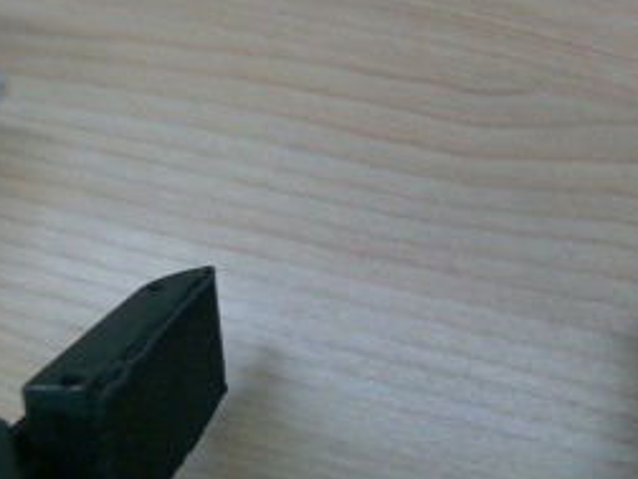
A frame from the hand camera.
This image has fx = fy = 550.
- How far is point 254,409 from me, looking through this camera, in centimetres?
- 10.6 cm
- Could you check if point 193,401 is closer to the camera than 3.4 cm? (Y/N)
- N
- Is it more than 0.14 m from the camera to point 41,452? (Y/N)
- N
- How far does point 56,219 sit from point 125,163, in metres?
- 0.020 m
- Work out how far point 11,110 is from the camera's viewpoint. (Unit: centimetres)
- 15.3 cm
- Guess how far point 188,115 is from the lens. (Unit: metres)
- 0.143 m
